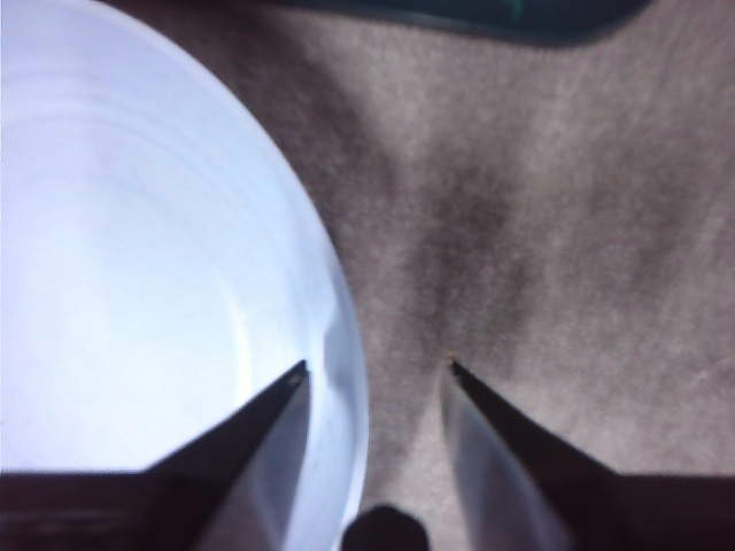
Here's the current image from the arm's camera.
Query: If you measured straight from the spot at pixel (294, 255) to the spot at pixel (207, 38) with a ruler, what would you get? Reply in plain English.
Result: I get 6.4 cm.
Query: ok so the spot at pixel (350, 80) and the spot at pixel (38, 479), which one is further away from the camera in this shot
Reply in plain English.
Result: I'd go with the spot at pixel (350, 80).
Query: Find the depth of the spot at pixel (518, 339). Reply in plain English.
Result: 13.2 cm, roughly.
